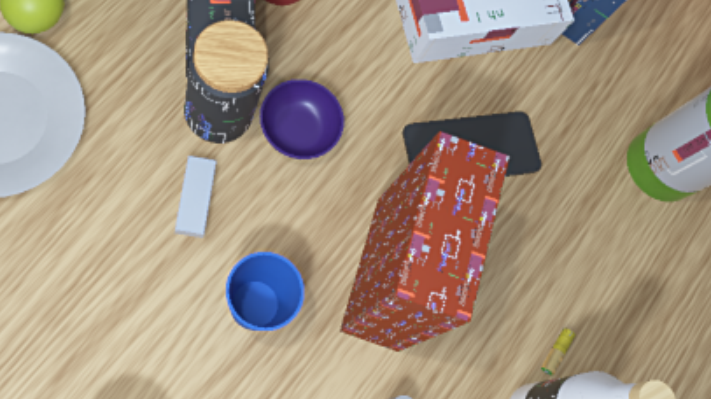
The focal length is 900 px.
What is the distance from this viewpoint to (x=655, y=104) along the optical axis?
1083mm

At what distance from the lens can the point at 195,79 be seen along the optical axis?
0.821m

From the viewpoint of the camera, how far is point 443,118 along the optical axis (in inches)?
40.01

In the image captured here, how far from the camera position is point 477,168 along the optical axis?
0.766m

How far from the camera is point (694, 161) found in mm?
948
